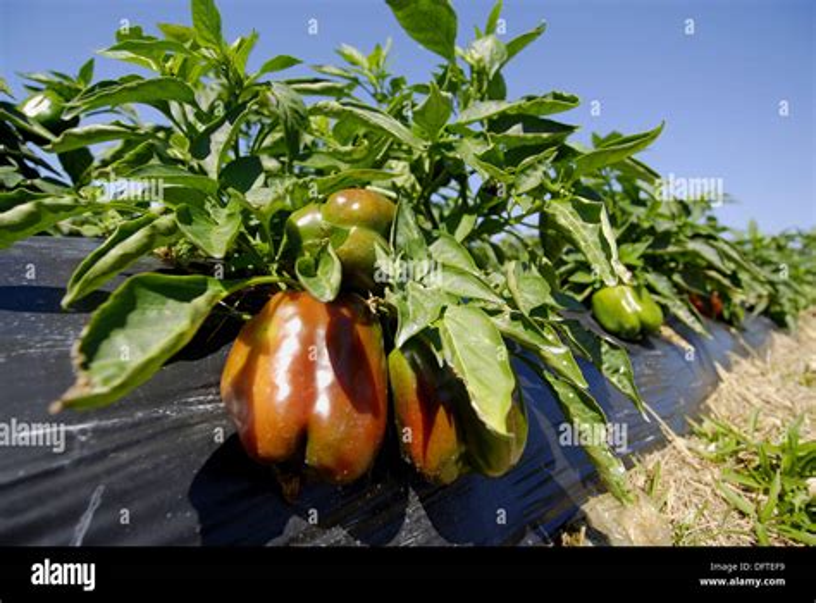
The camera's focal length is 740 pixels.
Operator: the depth at the ripening pepper near x=310, y=385? Round it.
Robot: Approx. 42 cm
Operator: Say the depth of the spot at x=173, y=495. Round it.
Robot: Approx. 42 cm
Operator: I'm wondering how far the green leaf near x=138, y=335 is from the ripening pepper near x=310, y=385. Round it.
Robot: Approx. 10 cm
Operator: Tell me: the spot at x=185, y=400 or the green leaf near x=138, y=335, which is nearer the camera?
Robot: The green leaf near x=138, y=335
Operator: How far does the camera sit from the spot at x=248, y=407? Round it.
Robot: Approx. 41 cm
